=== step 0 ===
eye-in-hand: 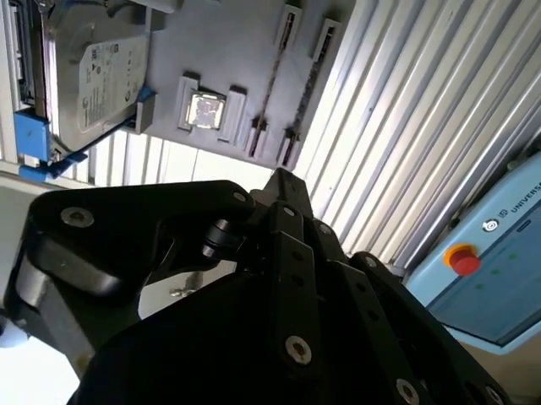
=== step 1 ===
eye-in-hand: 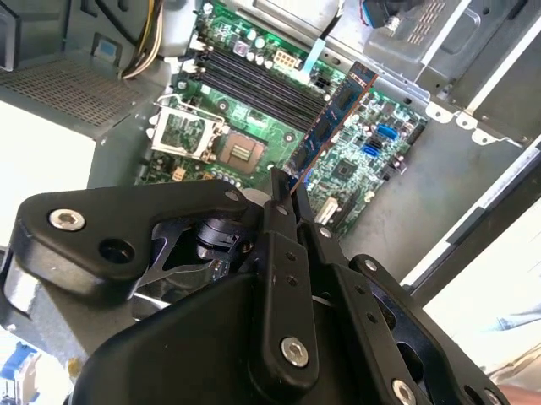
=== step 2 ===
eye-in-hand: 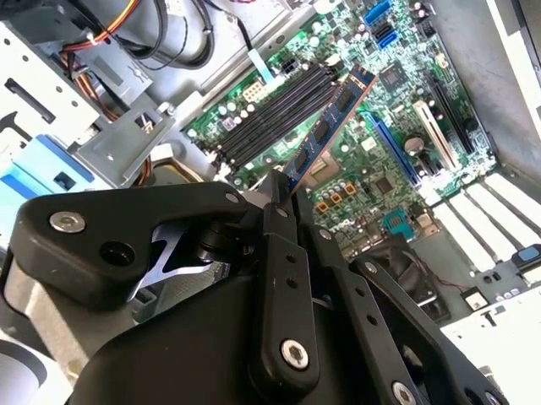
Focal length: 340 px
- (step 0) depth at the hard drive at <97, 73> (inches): 9.1
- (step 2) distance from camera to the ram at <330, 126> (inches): 5.8
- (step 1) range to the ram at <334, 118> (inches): 5.7
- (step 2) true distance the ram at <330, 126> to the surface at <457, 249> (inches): 10.0
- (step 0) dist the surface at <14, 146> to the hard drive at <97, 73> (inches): 8.8
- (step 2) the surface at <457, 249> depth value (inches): 12.9
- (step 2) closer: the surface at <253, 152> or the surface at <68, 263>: surface at <68, 263>
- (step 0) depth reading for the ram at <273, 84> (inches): 12.9
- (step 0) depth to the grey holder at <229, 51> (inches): 12.3
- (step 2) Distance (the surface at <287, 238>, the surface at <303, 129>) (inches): 10.2
